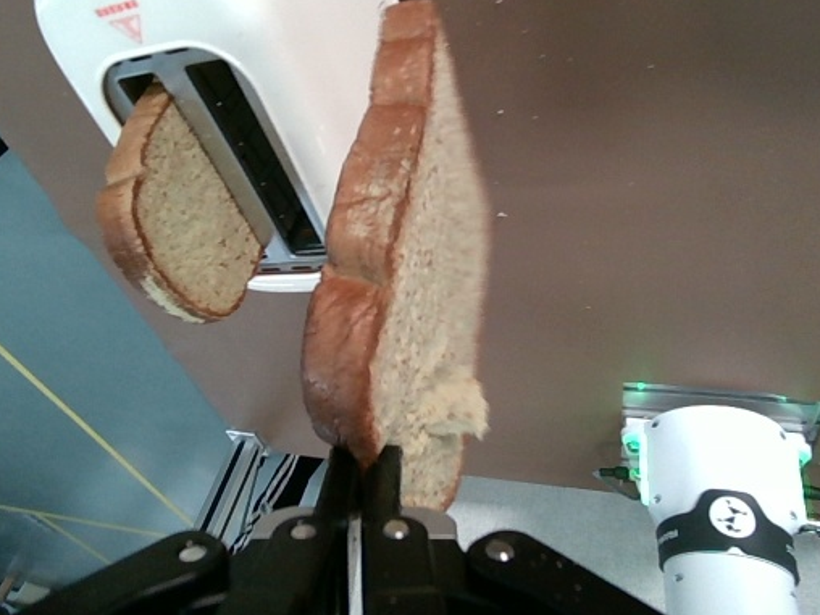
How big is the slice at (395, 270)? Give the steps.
Actual size ≈ 12.1 cm
Edges: (394, 442), (398, 5)
Size in the image = √((398 − 394)² + (442 − 5)²) = 437 px
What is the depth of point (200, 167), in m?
0.328
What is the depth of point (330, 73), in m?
0.308
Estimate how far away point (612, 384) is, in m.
0.662
